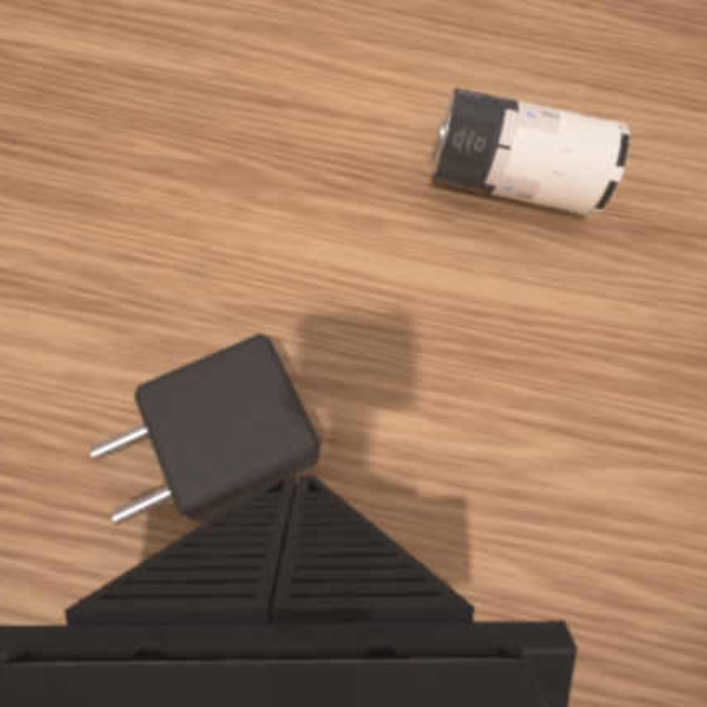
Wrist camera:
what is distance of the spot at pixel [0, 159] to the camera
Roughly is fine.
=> about 20 cm
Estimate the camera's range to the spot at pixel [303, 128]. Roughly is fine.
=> about 22 cm
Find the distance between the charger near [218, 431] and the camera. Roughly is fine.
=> about 15 cm
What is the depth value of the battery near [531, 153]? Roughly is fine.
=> about 19 cm
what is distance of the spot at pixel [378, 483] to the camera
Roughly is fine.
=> about 17 cm
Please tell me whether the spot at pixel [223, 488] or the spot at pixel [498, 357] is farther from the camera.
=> the spot at pixel [498, 357]
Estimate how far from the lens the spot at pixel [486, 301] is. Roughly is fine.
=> about 20 cm
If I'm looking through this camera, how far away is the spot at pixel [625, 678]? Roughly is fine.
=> about 16 cm
